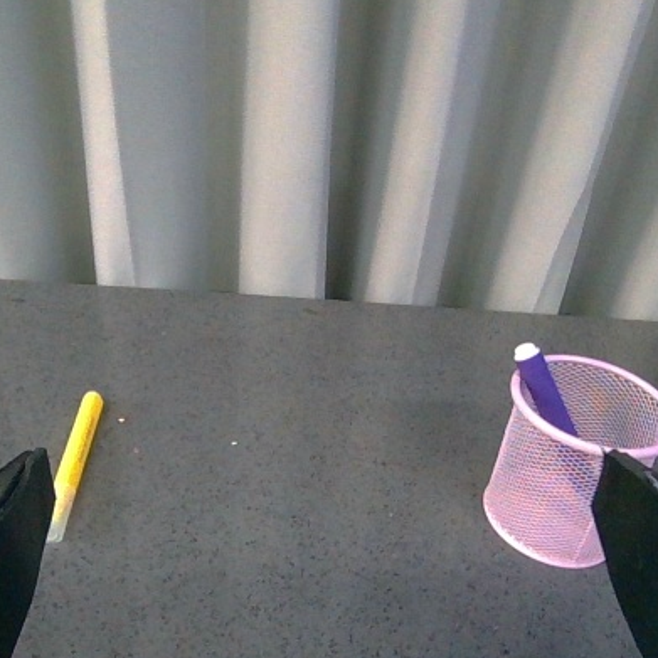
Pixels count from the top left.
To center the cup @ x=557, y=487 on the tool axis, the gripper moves 16 cm right and 19 cm down.
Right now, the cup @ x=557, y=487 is 32 cm from the gripper tips.
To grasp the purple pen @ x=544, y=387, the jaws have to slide right.
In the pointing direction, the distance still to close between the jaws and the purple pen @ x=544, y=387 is 24 cm.
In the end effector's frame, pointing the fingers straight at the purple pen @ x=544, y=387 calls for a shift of 16 cm right and 15 cm down.
